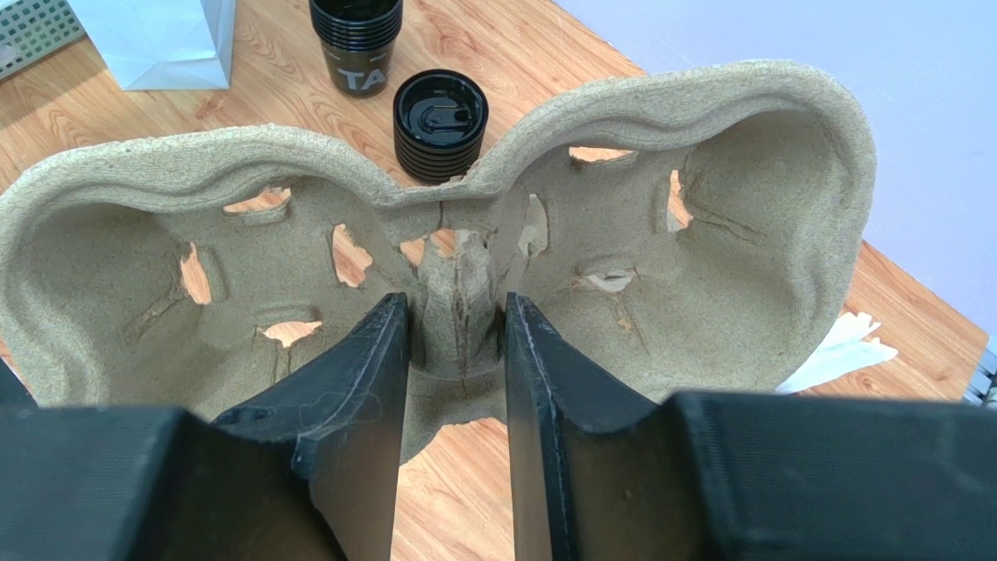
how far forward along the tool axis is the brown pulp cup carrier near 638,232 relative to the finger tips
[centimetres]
About 3 cm
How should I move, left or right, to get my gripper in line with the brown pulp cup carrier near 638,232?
Right
